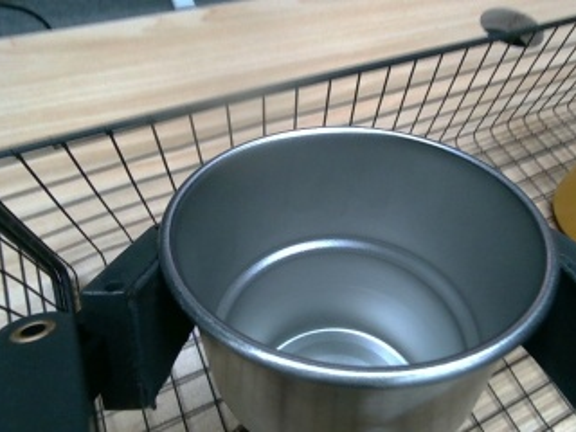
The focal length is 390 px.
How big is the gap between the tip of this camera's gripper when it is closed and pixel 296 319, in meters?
0.026

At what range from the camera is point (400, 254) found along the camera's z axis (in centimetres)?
10.7

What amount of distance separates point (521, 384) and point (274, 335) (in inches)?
4.70

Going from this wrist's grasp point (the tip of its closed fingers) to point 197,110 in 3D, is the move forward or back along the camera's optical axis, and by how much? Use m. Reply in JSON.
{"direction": "forward", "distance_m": 0.019}

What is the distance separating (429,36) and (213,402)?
0.271 metres

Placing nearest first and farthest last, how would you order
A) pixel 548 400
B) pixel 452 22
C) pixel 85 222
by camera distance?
pixel 548 400 < pixel 85 222 < pixel 452 22

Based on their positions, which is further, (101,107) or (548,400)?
(101,107)

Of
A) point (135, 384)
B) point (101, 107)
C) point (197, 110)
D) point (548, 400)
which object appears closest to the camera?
point (135, 384)

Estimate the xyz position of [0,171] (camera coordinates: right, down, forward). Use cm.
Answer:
(-14.3, -2.2, 20.0)

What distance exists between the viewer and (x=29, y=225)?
0.186 m

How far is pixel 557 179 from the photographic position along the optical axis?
216mm

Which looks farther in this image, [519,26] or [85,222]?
[519,26]

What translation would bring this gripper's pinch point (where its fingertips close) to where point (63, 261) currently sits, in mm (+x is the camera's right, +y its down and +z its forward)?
(-111, 12, 59)

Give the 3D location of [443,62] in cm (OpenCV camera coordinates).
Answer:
(10.7, -10.6, 26.3)

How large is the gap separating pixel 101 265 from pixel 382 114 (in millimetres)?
173

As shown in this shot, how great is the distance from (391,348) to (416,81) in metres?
0.197

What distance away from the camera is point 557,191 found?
0.657ft

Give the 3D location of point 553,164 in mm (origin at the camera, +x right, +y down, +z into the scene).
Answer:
(156, -30, 221)

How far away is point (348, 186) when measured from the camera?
102 millimetres

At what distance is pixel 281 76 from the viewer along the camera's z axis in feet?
0.813

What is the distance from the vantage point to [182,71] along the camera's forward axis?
9.65 inches

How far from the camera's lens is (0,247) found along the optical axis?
132mm

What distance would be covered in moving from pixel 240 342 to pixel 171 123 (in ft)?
0.629

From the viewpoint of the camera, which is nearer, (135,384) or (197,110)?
(135,384)

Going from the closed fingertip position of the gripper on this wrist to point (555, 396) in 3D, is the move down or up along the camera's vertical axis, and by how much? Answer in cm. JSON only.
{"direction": "down", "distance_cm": 6.9}

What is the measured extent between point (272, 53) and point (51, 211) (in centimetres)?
16.2

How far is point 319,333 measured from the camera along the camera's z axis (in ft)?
0.381
